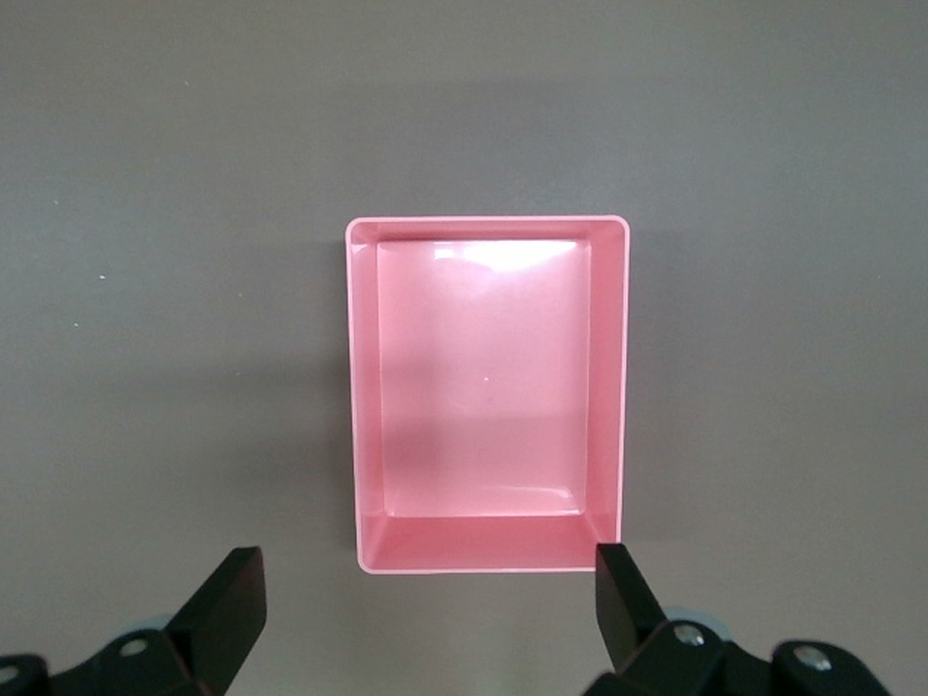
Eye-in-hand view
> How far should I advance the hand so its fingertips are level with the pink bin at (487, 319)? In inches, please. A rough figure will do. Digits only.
17
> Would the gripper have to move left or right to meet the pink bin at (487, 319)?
right
